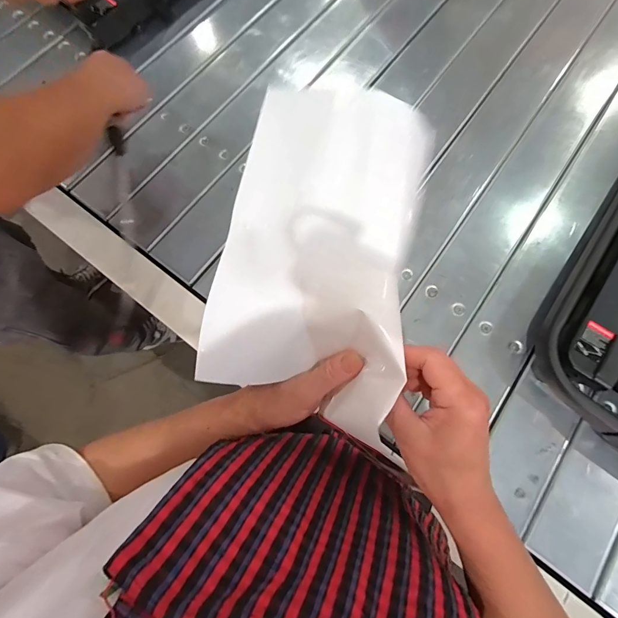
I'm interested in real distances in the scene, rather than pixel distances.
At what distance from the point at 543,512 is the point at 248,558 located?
0.489 meters

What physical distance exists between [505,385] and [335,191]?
0.444 m

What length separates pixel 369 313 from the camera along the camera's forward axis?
0.263m

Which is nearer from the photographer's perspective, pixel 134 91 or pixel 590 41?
pixel 134 91

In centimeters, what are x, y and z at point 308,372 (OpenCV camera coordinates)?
(0.1, 4.6, 28.9)

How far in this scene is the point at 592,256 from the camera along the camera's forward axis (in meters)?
0.554

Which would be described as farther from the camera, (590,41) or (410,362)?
(590,41)

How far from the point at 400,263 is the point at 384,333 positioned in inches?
2.44

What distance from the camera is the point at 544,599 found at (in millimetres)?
258

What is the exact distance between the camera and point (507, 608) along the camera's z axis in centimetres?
24.6

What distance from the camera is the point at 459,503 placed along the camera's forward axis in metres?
0.241

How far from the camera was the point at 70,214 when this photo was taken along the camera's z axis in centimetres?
71.1

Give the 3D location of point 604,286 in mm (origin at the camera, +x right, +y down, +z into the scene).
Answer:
(436, -35, 525)

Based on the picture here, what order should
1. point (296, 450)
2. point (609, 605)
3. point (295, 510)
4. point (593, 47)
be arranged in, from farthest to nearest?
point (593, 47) > point (609, 605) > point (296, 450) > point (295, 510)

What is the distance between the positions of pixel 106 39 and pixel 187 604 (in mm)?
961

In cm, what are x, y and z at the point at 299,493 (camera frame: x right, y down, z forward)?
(-0.5, 12.8, 27.4)

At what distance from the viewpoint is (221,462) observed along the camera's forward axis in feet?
0.859

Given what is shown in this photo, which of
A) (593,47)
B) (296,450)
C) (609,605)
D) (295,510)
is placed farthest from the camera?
(593,47)

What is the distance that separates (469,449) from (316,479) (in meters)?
0.122

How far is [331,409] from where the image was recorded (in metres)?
0.296

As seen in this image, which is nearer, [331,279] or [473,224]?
[331,279]

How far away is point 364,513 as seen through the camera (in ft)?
0.907

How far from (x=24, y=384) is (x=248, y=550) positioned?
1.480 m
